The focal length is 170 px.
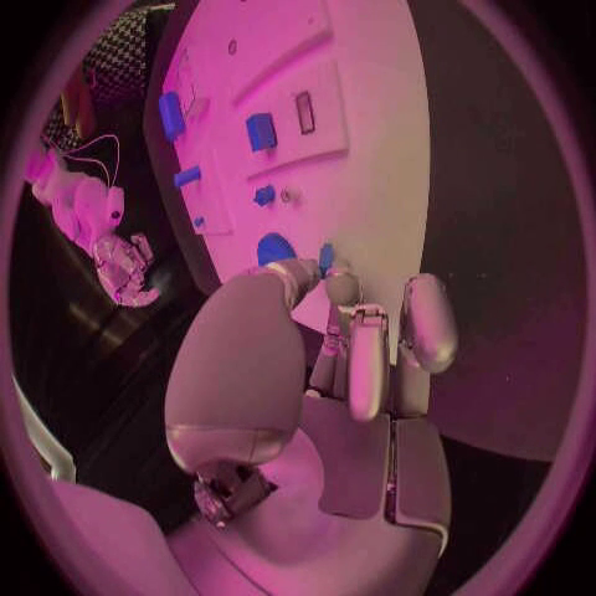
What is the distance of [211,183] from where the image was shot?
7.76 inches

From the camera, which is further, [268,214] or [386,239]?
[268,214]

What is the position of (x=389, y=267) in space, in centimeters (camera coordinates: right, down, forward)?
(6.9, -2.0, 12.1)

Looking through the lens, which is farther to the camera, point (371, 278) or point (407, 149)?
point (371, 278)

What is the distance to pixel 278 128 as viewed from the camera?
108 millimetres

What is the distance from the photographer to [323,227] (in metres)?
0.142

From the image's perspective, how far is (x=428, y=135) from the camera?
0.061 meters

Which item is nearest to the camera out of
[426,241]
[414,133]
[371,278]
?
[414,133]

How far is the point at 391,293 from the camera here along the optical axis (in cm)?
13.0

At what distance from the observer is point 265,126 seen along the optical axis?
10.3 centimetres

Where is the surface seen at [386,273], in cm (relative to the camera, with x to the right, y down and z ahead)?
(6.8, -1.6, 12.5)

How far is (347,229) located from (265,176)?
92 mm

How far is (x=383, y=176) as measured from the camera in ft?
0.300

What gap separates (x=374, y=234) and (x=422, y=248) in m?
0.036

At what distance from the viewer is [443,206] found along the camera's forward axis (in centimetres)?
7.7

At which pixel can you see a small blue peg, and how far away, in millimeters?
(325, 257), 133 millimeters

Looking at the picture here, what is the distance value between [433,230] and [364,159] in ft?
0.194

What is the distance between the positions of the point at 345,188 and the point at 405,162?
45 mm
